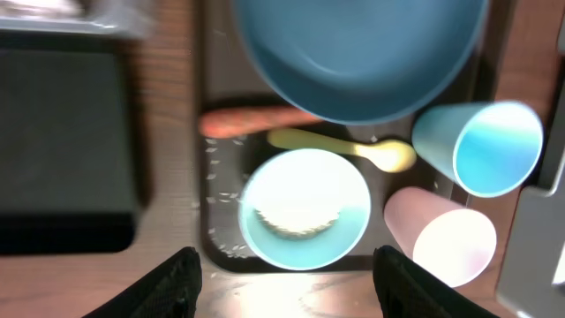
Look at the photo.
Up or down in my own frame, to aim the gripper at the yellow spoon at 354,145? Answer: down
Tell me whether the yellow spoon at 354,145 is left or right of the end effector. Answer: right
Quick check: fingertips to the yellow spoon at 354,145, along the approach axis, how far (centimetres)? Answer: 20
